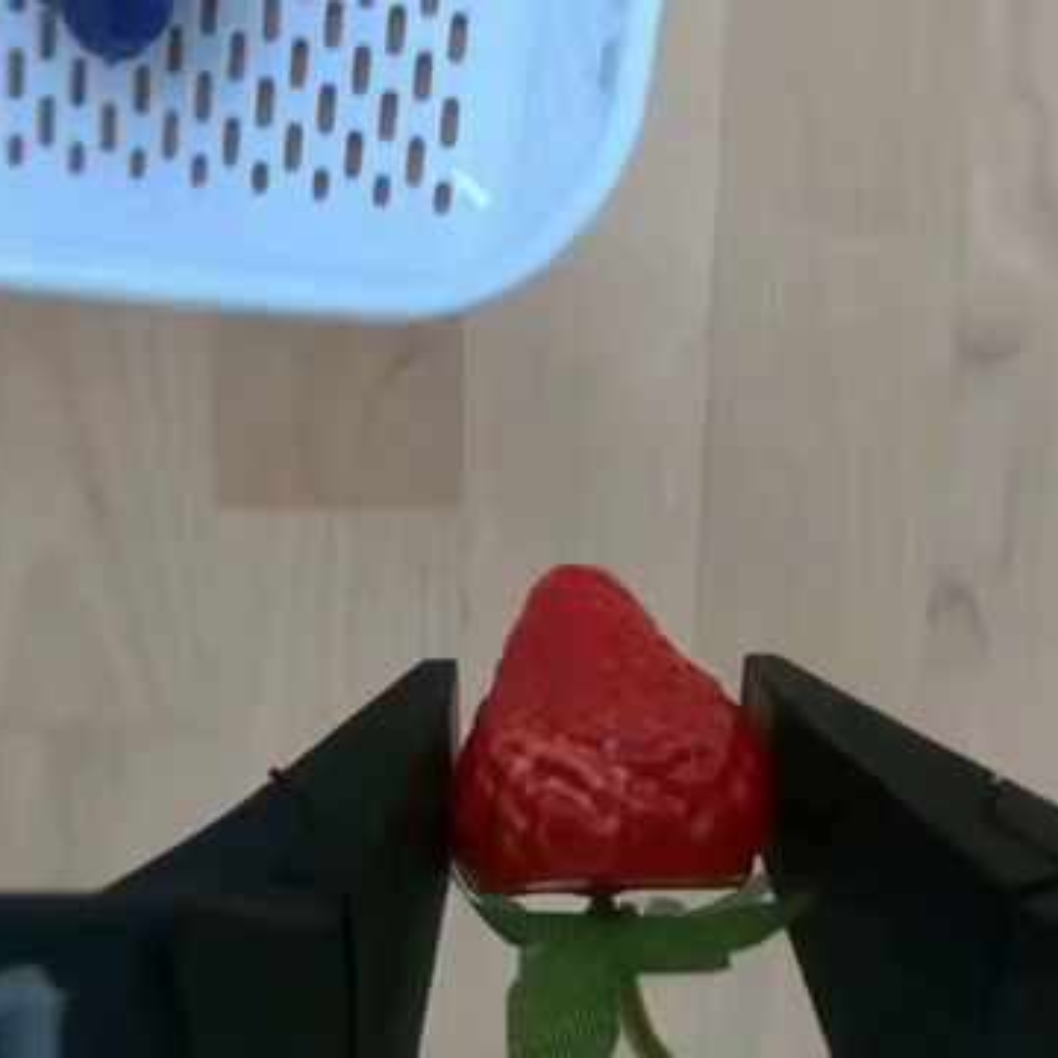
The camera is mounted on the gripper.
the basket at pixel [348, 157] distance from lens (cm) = 18.4
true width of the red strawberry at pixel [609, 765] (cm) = 2.8
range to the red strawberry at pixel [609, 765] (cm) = 8.9
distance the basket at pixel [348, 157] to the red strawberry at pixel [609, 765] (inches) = 5.5
